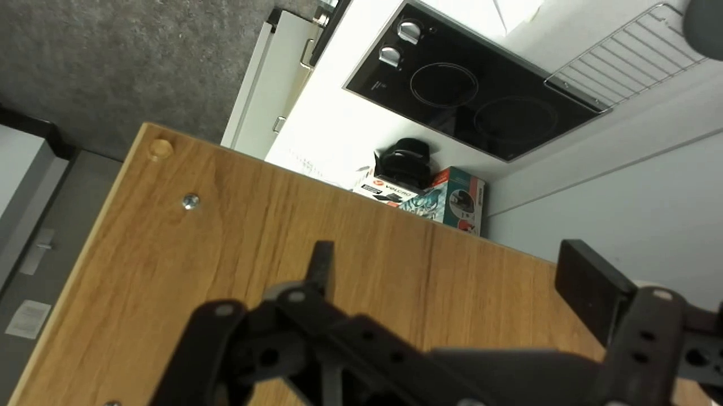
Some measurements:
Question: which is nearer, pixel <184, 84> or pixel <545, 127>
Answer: Pixel <545, 127>

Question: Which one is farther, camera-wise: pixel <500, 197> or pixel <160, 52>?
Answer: Pixel <160, 52>

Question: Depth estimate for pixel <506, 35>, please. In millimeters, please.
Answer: 750 millimetres

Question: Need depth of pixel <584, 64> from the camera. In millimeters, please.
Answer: 774 millimetres

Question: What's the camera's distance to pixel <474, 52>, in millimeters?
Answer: 797 millimetres

